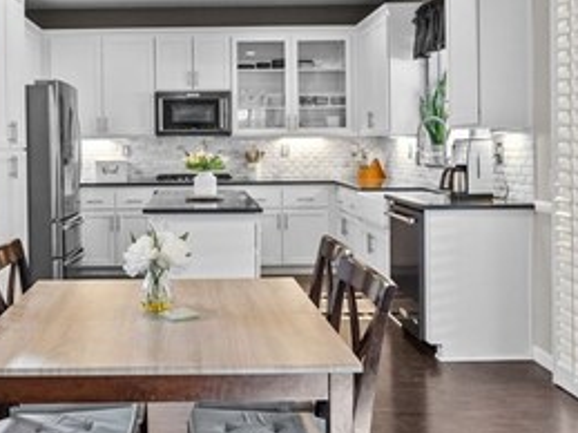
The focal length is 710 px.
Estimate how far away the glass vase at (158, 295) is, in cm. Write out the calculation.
Opposite edges: (157, 270), (157, 316)
True span ≈ 14.5 cm
Span in pixels = 316 - 270 = 46 px
Depth = focal length × true span / span in pixels = 710 × 14.5 / 46 = 223.8 cm
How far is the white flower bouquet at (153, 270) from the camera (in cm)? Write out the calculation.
Opposite edges: (155, 226), (155, 315)
True span ≈ 27.7 cm
Span in pixels = 315 - 226 = 89 px
Depth = focal length × true span / span in pixels = 710 × 27.7 / 89 = 221.0 cm
